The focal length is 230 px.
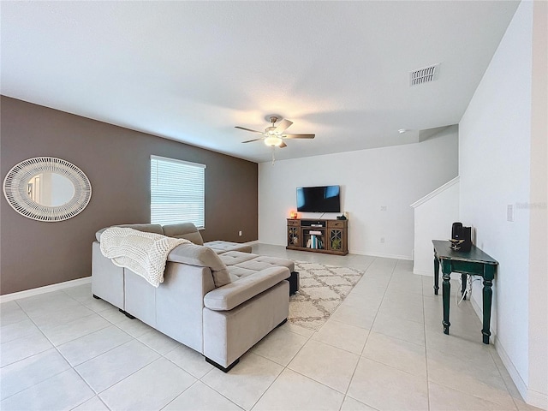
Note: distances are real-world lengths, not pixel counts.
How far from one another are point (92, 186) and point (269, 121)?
2.82 m

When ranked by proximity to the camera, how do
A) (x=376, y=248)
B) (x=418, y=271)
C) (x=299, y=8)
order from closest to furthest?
1. (x=299, y=8)
2. (x=418, y=271)
3. (x=376, y=248)

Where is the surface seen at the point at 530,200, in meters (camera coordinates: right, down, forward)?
(1.53, -0.03, 1.34)

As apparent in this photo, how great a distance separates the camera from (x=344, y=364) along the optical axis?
165 centimetres

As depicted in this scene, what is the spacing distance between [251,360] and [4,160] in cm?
362

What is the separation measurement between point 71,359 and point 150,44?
250cm

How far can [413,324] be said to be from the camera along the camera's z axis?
2.19 metres

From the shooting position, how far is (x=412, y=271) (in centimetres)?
383

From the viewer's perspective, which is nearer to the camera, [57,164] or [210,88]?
[210,88]

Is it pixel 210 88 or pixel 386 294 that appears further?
pixel 386 294

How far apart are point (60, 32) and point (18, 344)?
250cm

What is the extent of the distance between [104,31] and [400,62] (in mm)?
2397

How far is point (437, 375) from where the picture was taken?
5.04 ft

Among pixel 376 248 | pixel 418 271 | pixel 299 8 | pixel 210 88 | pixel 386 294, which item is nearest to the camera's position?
pixel 299 8

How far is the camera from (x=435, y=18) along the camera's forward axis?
1.54 meters

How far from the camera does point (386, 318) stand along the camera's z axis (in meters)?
2.30

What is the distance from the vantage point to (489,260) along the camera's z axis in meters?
1.84

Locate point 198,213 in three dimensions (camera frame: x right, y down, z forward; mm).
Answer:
(-1686, 181, 5020)

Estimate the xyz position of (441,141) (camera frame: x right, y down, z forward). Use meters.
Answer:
(3.26, -1.24, 4.39)

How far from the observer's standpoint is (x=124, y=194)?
3.77 m

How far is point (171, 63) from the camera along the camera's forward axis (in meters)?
2.03

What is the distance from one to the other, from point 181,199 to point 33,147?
221cm

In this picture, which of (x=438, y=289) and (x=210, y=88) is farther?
(x=438, y=289)
